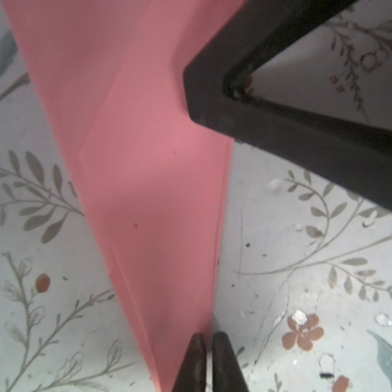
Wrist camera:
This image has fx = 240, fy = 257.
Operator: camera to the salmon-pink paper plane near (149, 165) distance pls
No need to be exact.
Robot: 9 centimeters.
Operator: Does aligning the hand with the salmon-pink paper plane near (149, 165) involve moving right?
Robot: No.
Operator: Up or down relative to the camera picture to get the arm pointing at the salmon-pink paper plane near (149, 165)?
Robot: Up.
